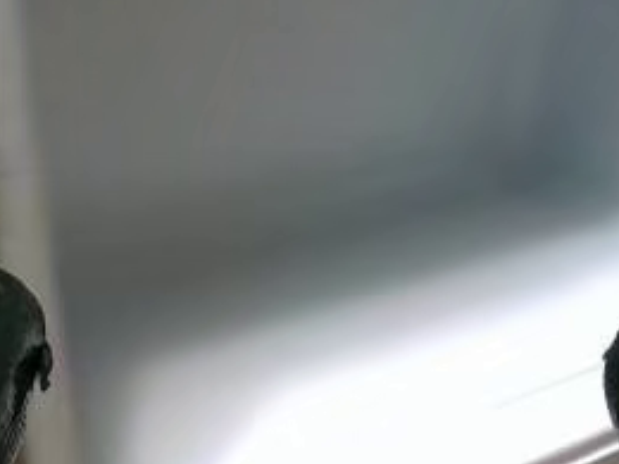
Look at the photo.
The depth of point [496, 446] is 38.2 cm.
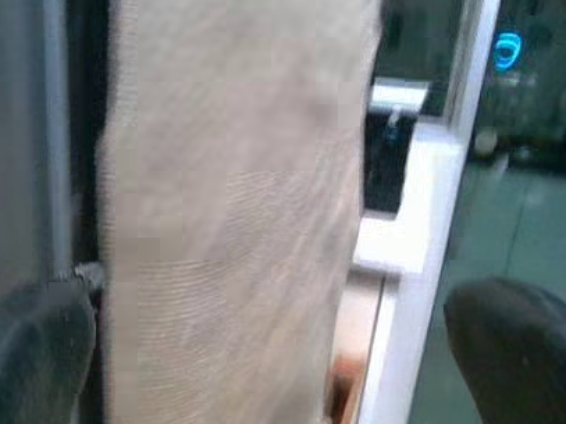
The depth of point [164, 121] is 13.0 cm.
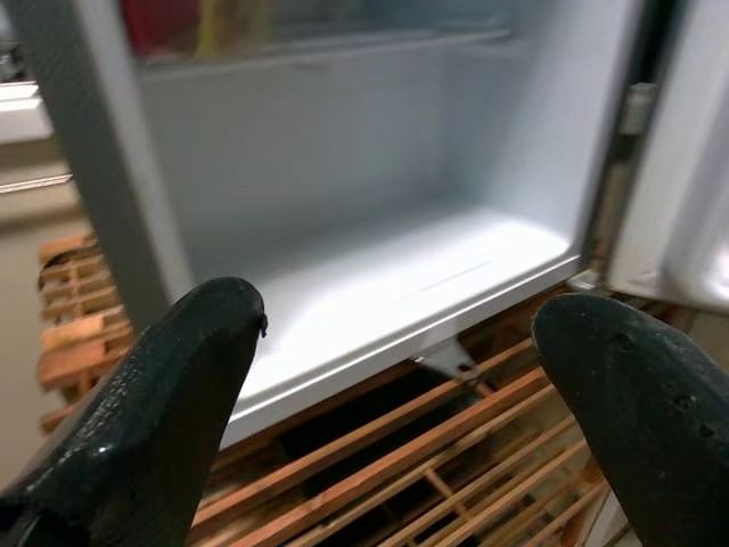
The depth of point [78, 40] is 18.6 cm.
